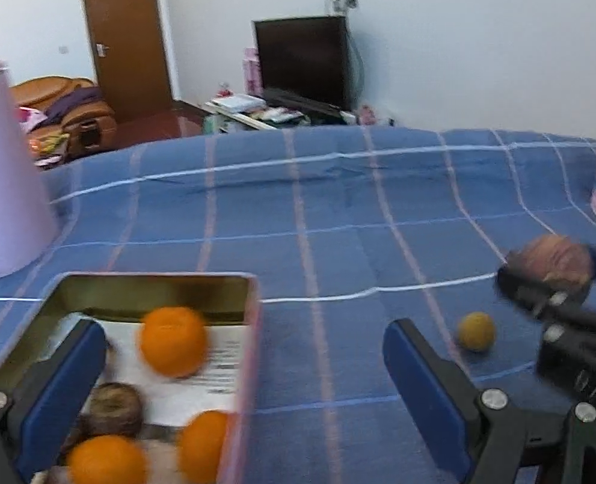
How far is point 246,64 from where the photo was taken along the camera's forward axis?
7.152 feet

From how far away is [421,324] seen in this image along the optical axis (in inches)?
9.57

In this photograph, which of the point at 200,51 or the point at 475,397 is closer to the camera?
the point at 475,397

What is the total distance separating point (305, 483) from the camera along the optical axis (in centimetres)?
15.5

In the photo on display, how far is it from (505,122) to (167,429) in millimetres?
1306

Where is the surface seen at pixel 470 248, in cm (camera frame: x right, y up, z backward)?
(16.0, -0.7, -31.3)

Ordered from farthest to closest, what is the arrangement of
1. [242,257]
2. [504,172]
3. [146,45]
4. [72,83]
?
[146,45], [72,83], [504,172], [242,257]

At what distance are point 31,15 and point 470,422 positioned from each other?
4.41 metres

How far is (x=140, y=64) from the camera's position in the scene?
3562 mm

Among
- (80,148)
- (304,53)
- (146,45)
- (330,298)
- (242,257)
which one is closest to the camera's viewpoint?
(330,298)

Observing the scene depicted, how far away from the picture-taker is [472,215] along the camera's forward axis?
35.8 centimetres

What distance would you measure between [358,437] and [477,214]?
275 millimetres

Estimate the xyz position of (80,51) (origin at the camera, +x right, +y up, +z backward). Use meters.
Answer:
(-2.286, 2.063, -3.061)

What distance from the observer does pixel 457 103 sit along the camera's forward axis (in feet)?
4.00

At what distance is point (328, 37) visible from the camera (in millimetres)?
1450

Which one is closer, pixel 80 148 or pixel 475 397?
pixel 475 397

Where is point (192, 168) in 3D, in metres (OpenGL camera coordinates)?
(-0.113, 0.080, -0.382)

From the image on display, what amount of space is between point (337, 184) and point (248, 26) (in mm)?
2331

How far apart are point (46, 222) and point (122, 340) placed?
205mm

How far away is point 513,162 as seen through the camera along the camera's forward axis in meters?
0.38

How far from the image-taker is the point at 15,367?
6.56 inches

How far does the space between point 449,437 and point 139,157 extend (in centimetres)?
41.2

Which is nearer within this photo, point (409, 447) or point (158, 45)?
point (409, 447)
